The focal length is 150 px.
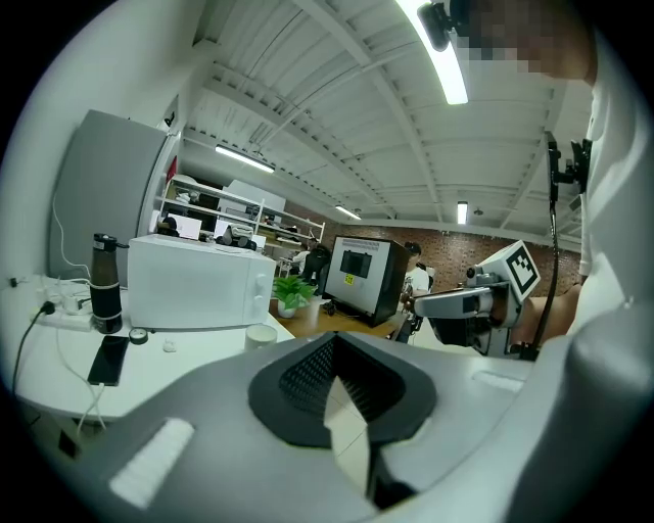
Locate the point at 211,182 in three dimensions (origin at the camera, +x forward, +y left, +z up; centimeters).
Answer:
(355.5, 345.6, 227.3)

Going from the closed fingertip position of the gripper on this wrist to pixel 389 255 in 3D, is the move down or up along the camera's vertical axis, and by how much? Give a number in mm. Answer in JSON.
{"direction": "up", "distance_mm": 77}

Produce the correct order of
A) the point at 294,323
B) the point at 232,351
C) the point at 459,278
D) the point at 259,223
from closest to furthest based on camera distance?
the point at 232,351 < the point at 294,323 < the point at 259,223 < the point at 459,278

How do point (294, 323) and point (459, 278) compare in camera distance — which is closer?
point (294, 323)

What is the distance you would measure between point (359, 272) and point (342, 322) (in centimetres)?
30.1

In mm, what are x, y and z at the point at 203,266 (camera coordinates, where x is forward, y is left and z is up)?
(369, 359, -16)

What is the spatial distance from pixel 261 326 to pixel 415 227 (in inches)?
196.42

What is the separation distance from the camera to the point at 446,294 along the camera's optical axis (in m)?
0.175

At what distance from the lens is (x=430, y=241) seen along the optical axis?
4.108 meters

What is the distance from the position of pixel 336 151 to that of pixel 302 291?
282.8 centimetres

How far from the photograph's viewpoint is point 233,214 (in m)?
3.890

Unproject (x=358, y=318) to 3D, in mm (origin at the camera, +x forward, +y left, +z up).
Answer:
(890, -170, -350)

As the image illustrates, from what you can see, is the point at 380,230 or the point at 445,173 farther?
the point at 380,230

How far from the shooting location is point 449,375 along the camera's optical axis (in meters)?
0.044

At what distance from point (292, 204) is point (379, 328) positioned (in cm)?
491.1

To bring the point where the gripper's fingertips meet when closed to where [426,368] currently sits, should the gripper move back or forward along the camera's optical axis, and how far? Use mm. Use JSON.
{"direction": "back", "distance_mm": 58}

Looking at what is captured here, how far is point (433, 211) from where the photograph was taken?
3795 mm

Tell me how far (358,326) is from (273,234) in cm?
316.9

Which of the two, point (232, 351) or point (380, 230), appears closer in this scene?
point (232, 351)

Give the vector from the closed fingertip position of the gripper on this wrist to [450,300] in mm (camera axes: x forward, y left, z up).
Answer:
(56, -146, 1)

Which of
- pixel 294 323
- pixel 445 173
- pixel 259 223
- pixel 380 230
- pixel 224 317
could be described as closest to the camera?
pixel 224 317

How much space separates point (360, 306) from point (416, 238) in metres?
4.408

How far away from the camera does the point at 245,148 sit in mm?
2637

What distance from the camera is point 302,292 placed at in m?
0.651

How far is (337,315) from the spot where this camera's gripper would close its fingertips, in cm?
83.1

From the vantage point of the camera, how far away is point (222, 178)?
10.938ft

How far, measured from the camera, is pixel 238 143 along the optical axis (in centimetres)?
245.7
